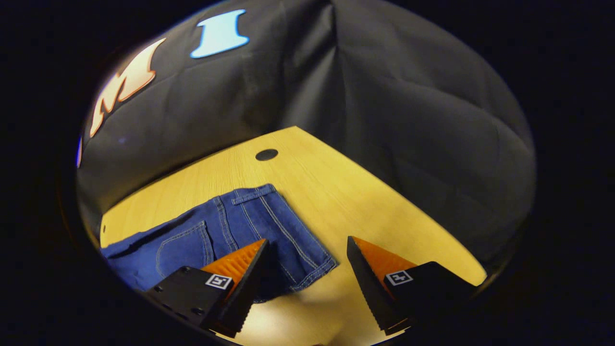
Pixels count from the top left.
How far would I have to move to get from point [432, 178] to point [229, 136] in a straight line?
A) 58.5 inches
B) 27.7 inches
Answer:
B
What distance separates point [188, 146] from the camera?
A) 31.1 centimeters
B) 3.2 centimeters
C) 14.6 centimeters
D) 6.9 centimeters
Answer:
A
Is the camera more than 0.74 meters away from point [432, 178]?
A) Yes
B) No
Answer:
B
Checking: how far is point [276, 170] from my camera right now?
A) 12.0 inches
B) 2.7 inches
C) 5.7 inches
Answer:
A
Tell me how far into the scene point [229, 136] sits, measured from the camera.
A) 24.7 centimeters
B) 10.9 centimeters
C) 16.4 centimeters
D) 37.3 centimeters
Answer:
D
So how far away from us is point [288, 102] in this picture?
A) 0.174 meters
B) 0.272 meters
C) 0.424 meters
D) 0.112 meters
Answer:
C
